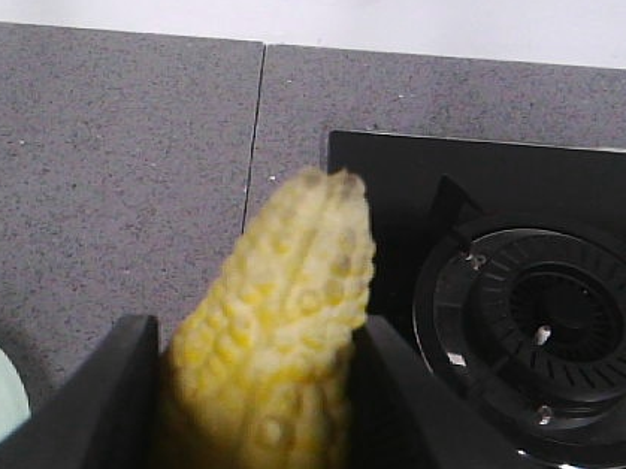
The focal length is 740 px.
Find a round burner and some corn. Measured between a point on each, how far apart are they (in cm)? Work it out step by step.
Round burner: pixel (549, 321), depth ≈ 45.5 cm
Corn: pixel (250, 441), depth ≈ 10.3 cm
Offset across the image ≈ 18.8 cm
Depth offset = 45.5 - 10.3 = 35.2 cm
Total distance = √(offset across the image² + depth offset²) = √(18.8² + 35.2²) = 39.9 cm
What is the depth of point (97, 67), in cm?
64.5
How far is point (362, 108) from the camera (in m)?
0.62
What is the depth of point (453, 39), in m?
0.65
